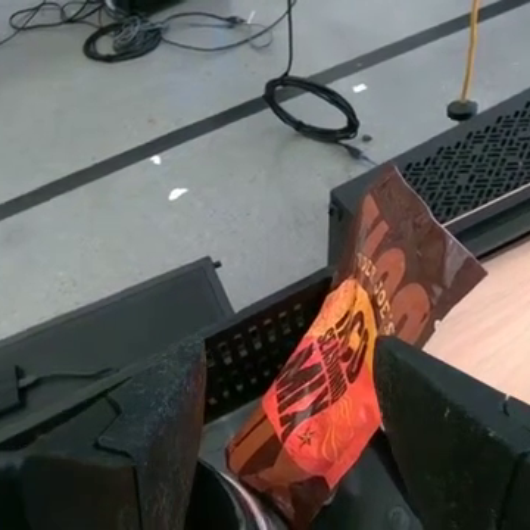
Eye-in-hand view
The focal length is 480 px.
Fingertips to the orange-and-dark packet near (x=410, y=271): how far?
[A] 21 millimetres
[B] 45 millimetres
B

